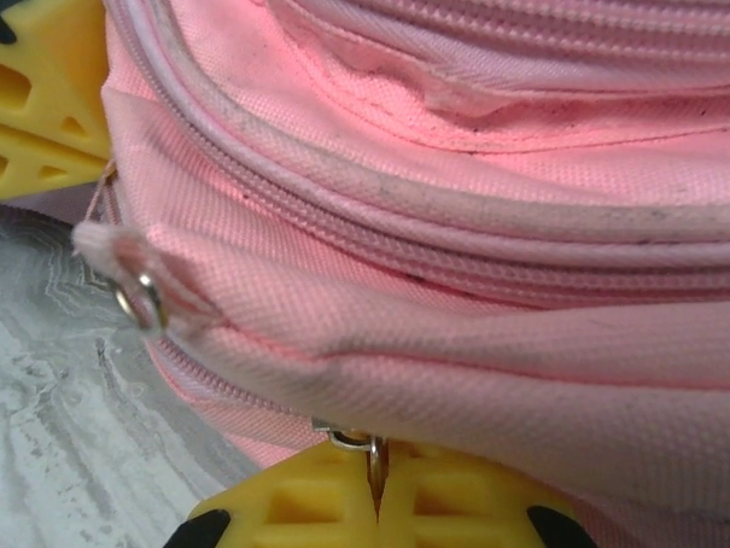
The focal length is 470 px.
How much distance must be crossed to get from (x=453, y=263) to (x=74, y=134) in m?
0.095

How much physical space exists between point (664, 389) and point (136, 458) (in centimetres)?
11.4

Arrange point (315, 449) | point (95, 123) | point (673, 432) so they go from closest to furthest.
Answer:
point (673, 432) < point (315, 449) < point (95, 123)

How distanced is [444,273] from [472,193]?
0.013 metres

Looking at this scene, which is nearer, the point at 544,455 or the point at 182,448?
the point at 544,455

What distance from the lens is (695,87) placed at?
2.77 inches

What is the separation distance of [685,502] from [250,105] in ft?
0.296

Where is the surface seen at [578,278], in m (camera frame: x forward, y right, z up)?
(0.072, 0.033, -0.001)

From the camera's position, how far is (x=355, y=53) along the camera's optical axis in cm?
7.8

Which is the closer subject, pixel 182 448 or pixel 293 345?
pixel 293 345

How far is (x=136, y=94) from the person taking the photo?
86mm

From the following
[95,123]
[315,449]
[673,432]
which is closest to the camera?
[673,432]

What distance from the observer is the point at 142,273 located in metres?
0.063

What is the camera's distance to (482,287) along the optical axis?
7.5 centimetres

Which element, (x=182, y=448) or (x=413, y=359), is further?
(x=182, y=448)

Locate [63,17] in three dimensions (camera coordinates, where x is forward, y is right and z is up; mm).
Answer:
(94, -60, 51)

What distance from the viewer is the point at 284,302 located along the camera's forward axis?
66mm

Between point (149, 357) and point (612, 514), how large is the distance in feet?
0.399

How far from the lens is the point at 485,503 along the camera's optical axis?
0.066 m

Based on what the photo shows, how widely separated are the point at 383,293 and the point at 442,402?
0.018 meters

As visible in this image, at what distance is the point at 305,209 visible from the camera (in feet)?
0.251

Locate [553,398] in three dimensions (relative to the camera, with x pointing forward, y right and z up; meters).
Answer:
(0.066, 0.027, -0.018)

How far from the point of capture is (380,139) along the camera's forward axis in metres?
0.078
